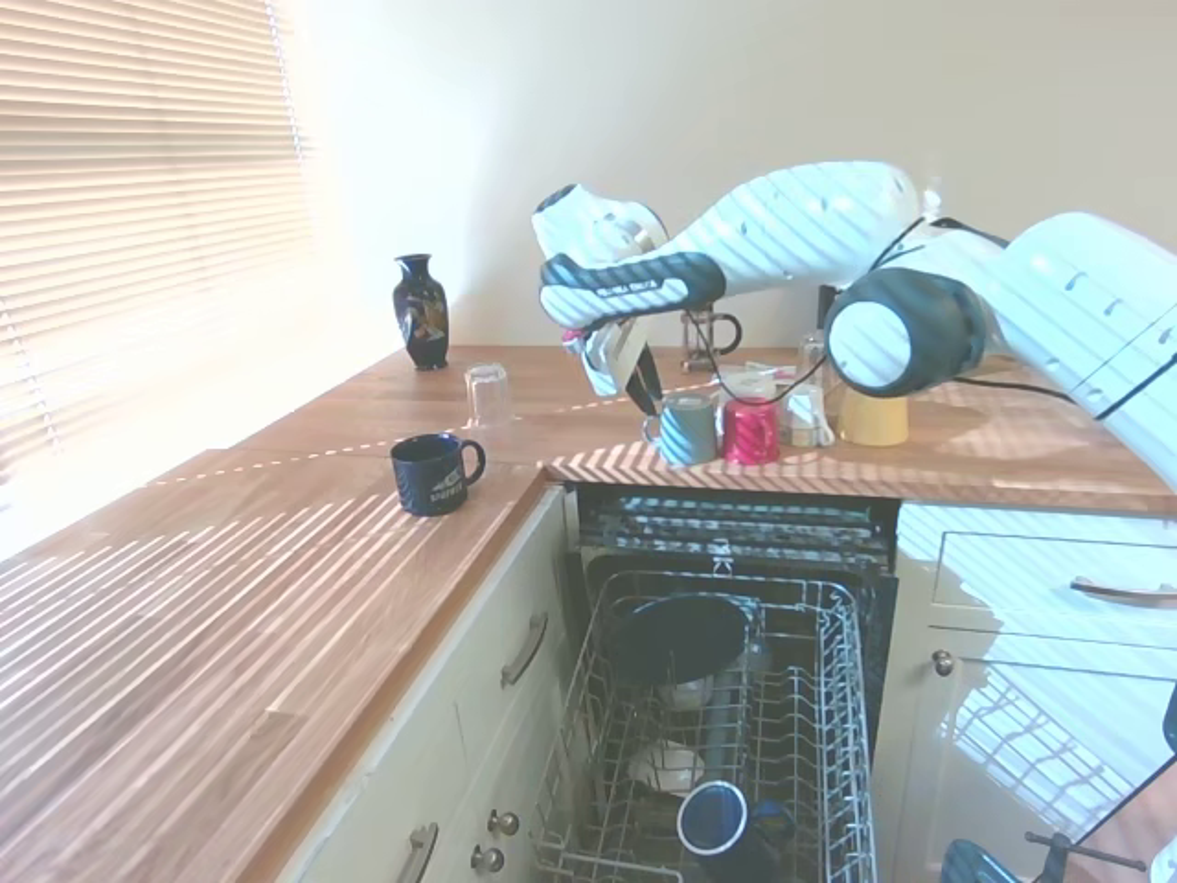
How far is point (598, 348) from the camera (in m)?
0.96
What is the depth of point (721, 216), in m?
0.69
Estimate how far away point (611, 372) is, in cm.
97.2
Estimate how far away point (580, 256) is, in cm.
82.9
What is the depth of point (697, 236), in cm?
70.5
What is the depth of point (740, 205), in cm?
68.2
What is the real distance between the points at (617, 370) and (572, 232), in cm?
19.0
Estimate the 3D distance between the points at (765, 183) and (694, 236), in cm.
8.1
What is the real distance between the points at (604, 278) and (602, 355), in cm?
18.9
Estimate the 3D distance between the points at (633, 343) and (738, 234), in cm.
36.4
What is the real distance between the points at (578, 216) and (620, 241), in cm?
8.0
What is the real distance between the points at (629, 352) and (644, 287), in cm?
27.3
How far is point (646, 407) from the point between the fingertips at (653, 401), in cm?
2.4
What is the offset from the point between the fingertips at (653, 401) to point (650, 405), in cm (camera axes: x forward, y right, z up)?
-2.4, -0.8, -0.7
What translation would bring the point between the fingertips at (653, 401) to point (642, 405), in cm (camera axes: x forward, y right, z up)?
-1.9, -1.8, -0.7
